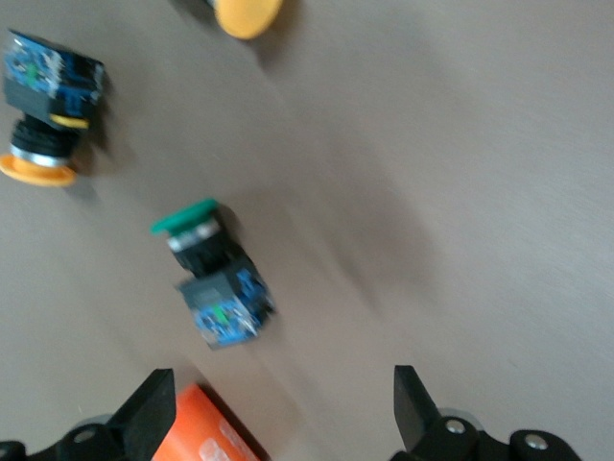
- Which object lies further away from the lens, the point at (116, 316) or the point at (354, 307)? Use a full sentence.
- Out of the point at (116, 316) and the point at (354, 307), the one further from the camera is the point at (116, 316).
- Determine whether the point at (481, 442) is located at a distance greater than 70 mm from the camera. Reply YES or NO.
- YES.
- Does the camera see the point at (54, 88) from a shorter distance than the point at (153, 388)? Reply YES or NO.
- NO.
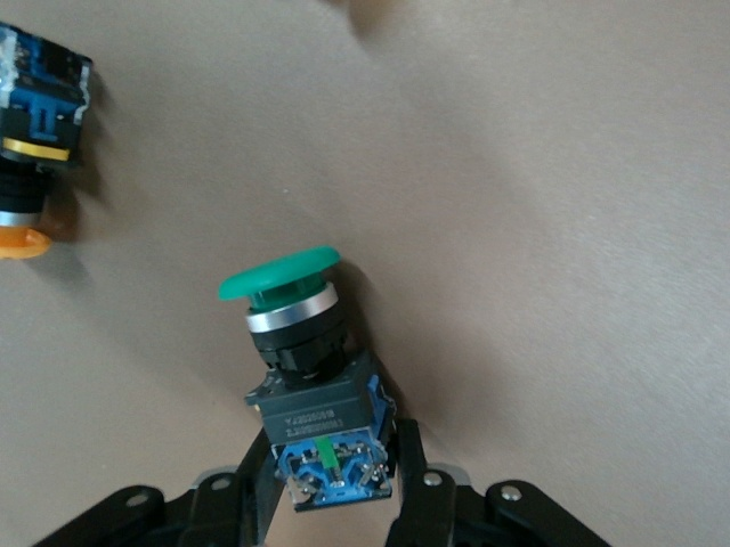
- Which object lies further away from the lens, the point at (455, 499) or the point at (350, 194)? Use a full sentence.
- Out of the point at (455, 499) and the point at (350, 194), the one further from the camera is the point at (350, 194).
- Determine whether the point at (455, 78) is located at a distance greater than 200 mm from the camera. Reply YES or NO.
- NO.
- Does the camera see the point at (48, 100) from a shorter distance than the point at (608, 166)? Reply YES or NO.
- NO.
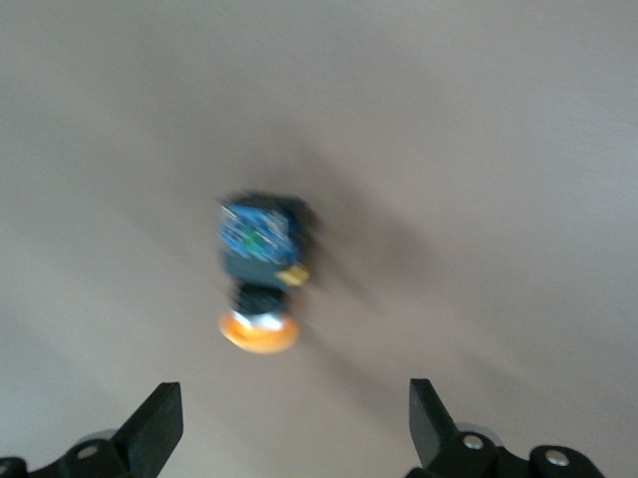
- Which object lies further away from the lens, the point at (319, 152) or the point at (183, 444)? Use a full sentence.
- Out of the point at (319, 152) and the point at (183, 444), the one further from the camera is the point at (183, 444).
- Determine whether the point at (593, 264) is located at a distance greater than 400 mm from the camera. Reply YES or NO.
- NO.
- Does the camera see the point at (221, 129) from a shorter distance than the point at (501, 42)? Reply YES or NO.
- NO.
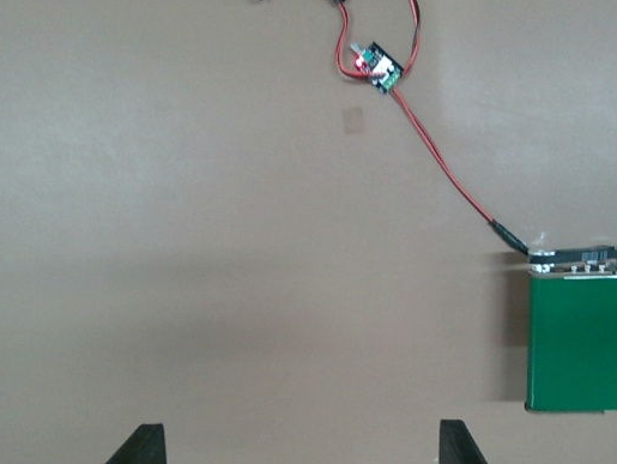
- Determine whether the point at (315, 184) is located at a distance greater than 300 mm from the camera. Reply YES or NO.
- YES.
